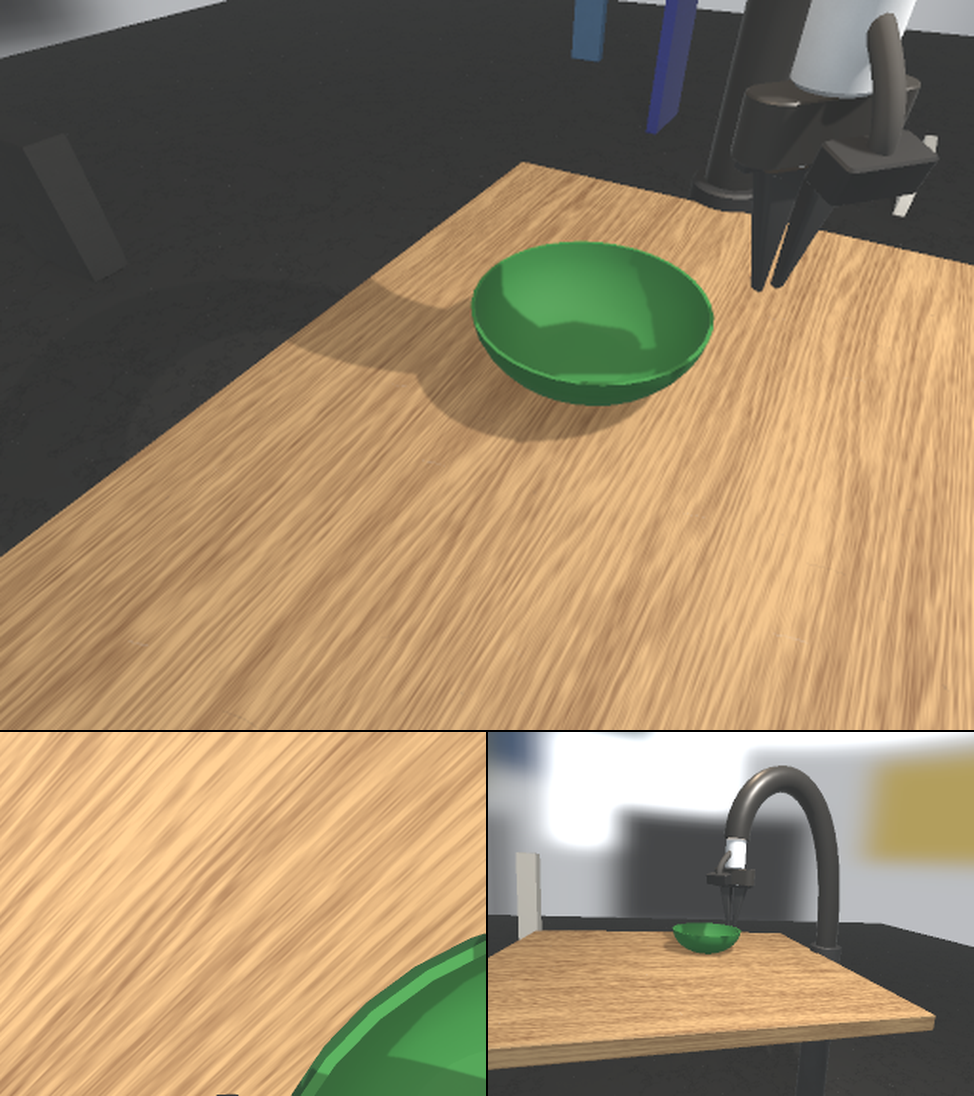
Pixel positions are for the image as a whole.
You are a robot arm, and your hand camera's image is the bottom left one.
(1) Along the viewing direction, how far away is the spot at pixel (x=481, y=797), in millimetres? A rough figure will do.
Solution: It's 190 mm away.
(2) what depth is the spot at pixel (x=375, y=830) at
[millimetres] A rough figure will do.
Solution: About 190 mm.
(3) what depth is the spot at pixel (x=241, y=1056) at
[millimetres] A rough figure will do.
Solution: 199 mm from the camera.
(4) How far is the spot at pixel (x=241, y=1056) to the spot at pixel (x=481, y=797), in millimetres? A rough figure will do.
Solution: About 121 mm.
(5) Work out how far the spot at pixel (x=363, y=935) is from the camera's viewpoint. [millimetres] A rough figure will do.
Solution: 195 mm from the camera.
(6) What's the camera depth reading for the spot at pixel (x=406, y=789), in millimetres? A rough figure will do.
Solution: 189 mm, roughly.
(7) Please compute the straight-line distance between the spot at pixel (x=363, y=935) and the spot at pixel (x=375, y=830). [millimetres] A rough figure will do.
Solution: Just about 36 mm.
